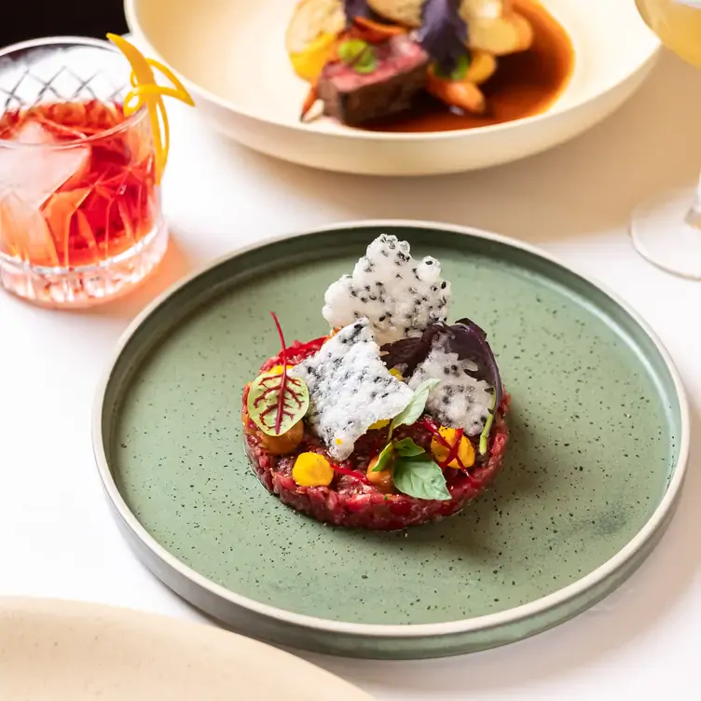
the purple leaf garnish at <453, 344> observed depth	21 inches.
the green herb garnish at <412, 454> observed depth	21 inches.
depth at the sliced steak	28 inches.
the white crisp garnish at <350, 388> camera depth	21 inches.
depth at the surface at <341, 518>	21 inches.
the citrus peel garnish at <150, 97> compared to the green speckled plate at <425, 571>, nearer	The green speckled plate.
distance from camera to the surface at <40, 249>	24 inches.
